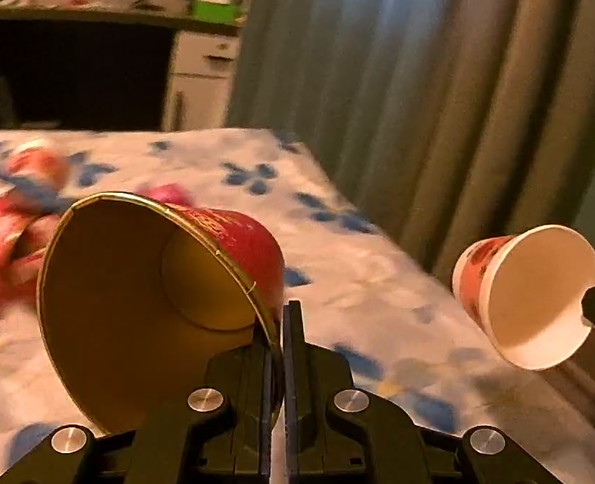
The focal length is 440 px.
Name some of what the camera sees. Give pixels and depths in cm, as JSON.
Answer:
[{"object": "desk", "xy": [84, 67], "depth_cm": 138.1}]

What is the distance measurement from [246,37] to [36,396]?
132.6cm

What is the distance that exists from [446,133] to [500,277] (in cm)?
46.7

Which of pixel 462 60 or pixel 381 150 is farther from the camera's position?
pixel 381 150

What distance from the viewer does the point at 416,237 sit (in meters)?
0.678

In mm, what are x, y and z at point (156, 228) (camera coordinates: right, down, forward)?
(-50, -4, 150)

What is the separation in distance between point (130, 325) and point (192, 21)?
4.646 feet

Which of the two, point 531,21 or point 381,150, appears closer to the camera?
point 531,21

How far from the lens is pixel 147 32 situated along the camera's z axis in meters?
1.321

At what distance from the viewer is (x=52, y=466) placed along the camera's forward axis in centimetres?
5.9

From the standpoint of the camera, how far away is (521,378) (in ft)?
1.097

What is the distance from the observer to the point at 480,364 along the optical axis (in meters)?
0.348

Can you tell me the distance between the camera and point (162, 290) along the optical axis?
161mm

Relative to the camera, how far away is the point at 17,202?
0.296 m

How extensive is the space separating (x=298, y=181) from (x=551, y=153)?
35.8 cm

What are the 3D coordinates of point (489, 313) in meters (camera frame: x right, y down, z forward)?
(0.093, 0.036, 0.196)

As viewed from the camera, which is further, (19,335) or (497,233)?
(497,233)

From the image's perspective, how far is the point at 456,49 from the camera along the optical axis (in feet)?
1.933
